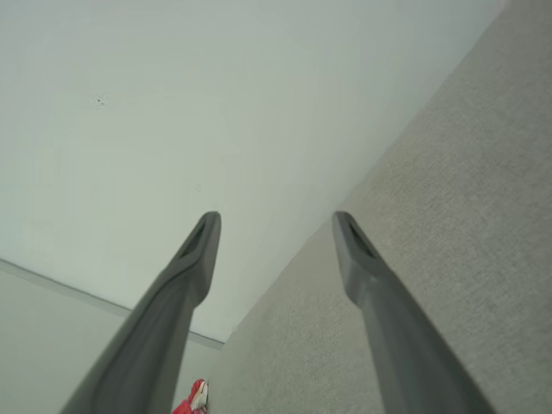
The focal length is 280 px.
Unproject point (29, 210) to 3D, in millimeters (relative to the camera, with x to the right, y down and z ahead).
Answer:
(-750, 10, 821)

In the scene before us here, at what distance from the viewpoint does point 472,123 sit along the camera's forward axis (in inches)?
10.38

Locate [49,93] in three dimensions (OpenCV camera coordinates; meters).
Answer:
(-0.523, -0.262, 0.618)

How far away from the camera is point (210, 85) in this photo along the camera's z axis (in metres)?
0.57

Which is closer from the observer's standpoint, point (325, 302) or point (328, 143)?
point (325, 302)

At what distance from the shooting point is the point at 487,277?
0.603 ft

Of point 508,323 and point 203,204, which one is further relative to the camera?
point 203,204

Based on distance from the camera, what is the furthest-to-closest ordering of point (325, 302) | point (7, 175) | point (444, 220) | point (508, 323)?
point (7, 175)
point (325, 302)
point (444, 220)
point (508, 323)

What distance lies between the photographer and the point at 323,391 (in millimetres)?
274

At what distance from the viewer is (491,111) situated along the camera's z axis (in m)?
0.25

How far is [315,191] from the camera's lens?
684mm

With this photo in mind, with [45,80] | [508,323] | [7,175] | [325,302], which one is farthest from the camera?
[7,175]

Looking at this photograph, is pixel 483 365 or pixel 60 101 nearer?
pixel 483 365

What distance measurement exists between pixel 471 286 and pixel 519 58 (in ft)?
0.72

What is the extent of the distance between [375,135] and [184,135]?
16.73 inches

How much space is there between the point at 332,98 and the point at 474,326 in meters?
0.48

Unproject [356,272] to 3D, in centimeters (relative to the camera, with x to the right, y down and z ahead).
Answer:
(2.3, 1.9, 8.1)

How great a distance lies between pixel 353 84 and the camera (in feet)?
1.77

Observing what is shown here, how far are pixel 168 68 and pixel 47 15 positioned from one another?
10.40 inches

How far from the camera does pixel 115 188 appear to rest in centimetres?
74.7

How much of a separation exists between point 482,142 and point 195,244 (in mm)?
263

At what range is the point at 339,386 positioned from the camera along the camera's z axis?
0.26 meters

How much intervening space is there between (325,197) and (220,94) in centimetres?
33.6
